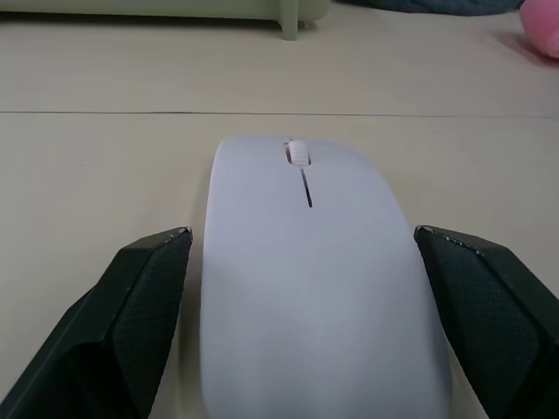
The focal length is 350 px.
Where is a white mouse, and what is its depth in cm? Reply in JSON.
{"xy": [320, 327], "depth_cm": 7.6}
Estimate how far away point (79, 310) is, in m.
0.06
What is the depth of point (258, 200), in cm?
10.1
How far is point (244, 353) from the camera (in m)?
0.07
